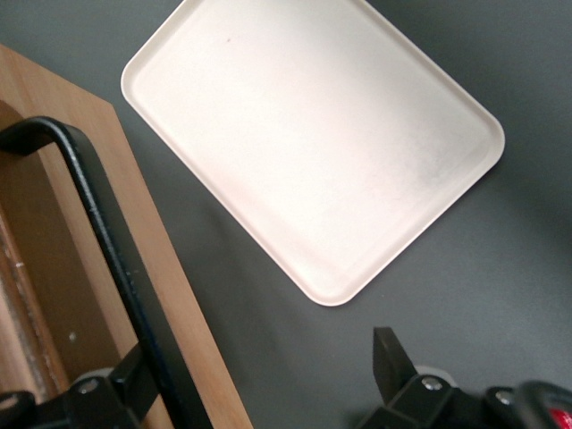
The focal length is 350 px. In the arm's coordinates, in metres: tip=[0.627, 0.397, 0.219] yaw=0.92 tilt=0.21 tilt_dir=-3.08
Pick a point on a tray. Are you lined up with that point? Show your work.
Tray: at (328, 134)
Going straight down, the gripper lands at: (312, 268)
Offset right in the image: about 0.021 m
Offset up in the image: about 0.151 m
Image right, in the arm's axes = (cos(yaw), sin(yaw)) = (cos(0.92), sin(0.92)) = (0.606, 0.796)
Image up, in the arm's axes = (-sin(yaw), cos(yaw)) = (-0.796, 0.606)
Move = offset right * image right + offset up * image up = 0.021 * (0.606, 0.796) + 0.151 * (-0.796, 0.606) = (-0.107, 0.108) m
Goal = tip + move = (0.627, 0.397) + (-0.107, 0.108) = (0.520, 0.505) m
Distance to move = sqrt((-0.107)^2 + 0.108^2) = 0.152 m
Lined up (within 0.02 m)? 0.152 >= 0.02, so no
